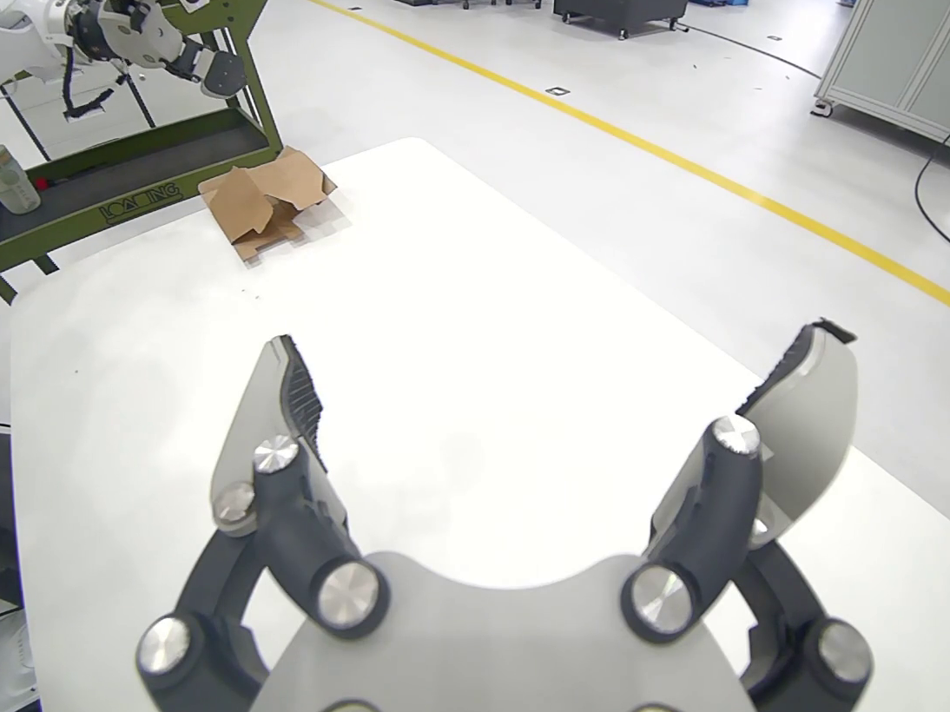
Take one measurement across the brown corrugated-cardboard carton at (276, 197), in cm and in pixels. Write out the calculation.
Actual size ≈ 14.5 cm
Edge pixels: (218, 224), (325, 175)
Size in pixels = √((325 − 218)² + (224 − 175)²) = 118 px
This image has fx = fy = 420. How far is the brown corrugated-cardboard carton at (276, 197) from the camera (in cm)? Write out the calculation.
Depth = focal length × actual size / size in pixels = 420 × 14.5 / 118 = 51.6 cm
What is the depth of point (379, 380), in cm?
40.4
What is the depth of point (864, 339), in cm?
124.0
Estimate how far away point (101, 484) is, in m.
0.334
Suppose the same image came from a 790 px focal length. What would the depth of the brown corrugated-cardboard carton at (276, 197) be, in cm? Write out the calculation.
Depth = focal length × actual size / size in pixels = 790 × 14.5 / 118 = 97.1 cm
